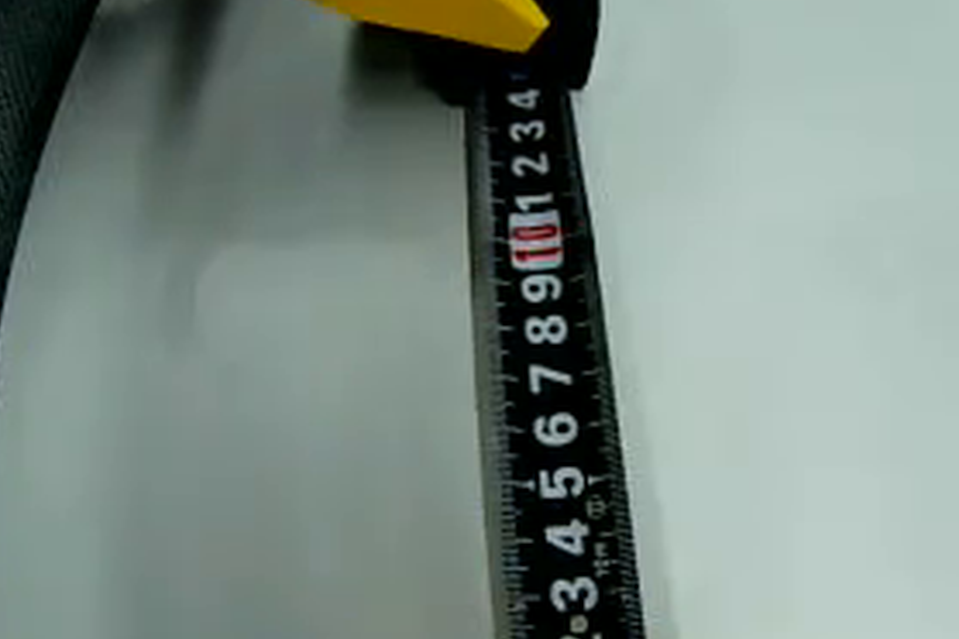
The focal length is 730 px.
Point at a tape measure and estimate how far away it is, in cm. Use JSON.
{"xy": [558, 492], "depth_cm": 11.7}
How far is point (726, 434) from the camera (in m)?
0.14
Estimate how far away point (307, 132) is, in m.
0.17
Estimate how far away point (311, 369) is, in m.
0.15
